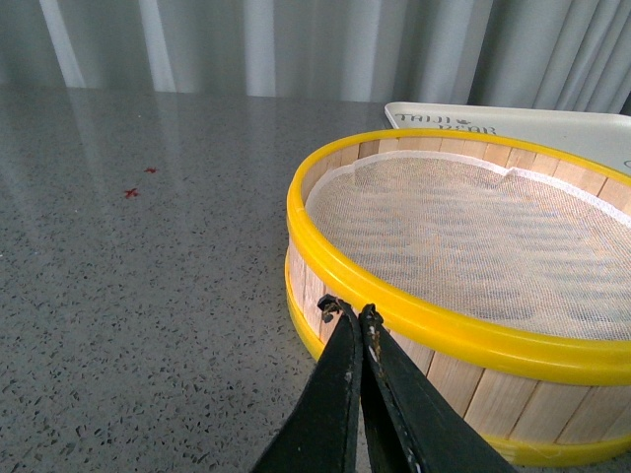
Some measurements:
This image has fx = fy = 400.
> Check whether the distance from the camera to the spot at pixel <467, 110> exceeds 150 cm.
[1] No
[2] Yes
1
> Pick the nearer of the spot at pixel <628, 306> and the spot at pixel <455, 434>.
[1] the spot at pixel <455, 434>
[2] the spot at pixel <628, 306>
1
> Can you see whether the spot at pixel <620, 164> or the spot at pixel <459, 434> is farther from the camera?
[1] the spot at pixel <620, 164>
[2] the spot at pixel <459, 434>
1
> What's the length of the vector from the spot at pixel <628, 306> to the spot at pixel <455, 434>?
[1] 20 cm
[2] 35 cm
1
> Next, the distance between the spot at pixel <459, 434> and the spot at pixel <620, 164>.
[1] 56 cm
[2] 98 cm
1
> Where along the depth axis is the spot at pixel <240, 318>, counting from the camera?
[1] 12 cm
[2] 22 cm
2
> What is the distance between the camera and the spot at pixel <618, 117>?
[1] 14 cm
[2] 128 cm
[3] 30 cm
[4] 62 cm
4
